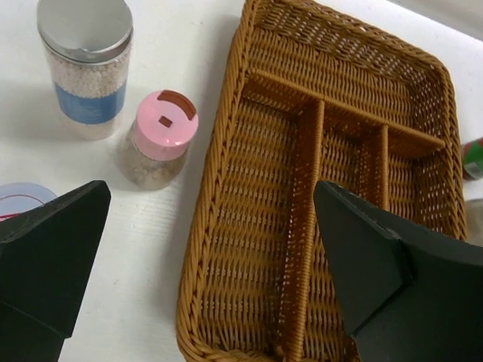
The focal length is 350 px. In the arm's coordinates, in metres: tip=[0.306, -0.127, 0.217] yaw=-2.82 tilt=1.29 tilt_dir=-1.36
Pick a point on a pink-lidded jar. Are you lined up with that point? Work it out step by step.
Pink-lidded jar: at (156, 144)
Where the gripper would land if it went straight down: (141, 246)
Offset right in the picture: about -0.008 m (as if seen from straight overhead; perspective puts the point's pixel right of the landing spot)
Offset up in the picture: about 0.061 m
Picture right, in the arm's axes = (cos(yaw), sin(yaw)) = (cos(-2.82), sin(-2.82)) = (-0.949, -0.316)
Picture up, in the arm's axes = (-sin(yaw), cos(yaw)) = (0.316, -0.949)
Move = offset right * picture right + offset up * picture up = -0.008 * (-0.949, -0.316) + 0.061 * (0.316, -0.949) = (0.027, -0.055) m
New position = tip + move = (0.306, -0.127) + (0.027, -0.055) = (0.333, -0.182) m
Distance to move = sqrt(0.027^2 + (-0.055)^2) = 0.061 m
Lined up (within 0.02 m)? 0.061 >= 0.02, so no
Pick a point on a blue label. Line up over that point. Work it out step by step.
Blue label: at (86, 110)
Where the gripper would land if it went straight down: (141, 246)
Offset right in the picture: about -0.062 m
Offset up in the picture: about 0.096 m
Picture right, in the arm's axes = (cos(yaw), sin(yaw)) = (cos(-2.82), sin(-2.82)) = (-0.949, -0.316)
Picture up, in the arm's axes = (-sin(yaw), cos(yaw)) = (0.316, -0.949)
Move = offset right * picture right + offset up * picture up = -0.062 * (-0.949, -0.316) + 0.096 * (0.316, -0.949) = (0.089, -0.072) m
New position = tip + move = (0.306, -0.127) + (0.089, -0.072) = (0.395, -0.199) m
Distance to move = sqrt(0.089^2 + (-0.072)^2) = 0.114 m
Lined up to begin with (within 0.02 m)? 0.114 >= 0.02, so no
